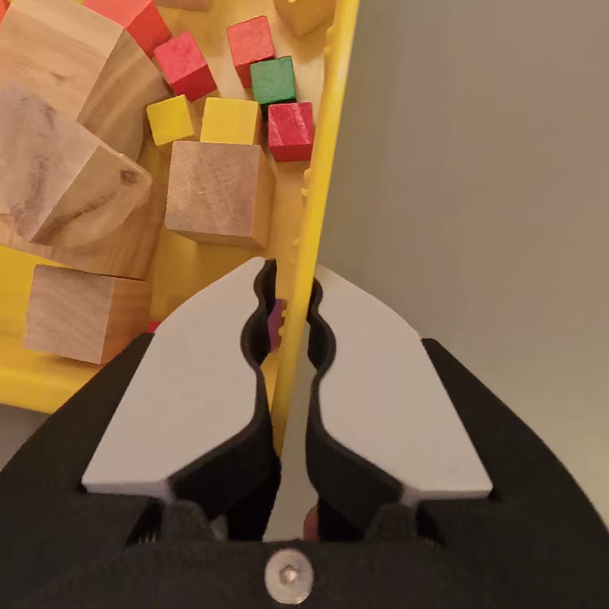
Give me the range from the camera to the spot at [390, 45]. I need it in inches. 8.0
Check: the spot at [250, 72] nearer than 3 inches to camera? no
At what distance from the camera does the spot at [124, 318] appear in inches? 7.2
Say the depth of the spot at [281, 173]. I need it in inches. 7.8
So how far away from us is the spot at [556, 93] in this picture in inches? 7.8
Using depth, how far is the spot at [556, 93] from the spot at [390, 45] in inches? 3.3
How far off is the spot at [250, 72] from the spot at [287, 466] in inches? 7.5
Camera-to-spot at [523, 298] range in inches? 7.9
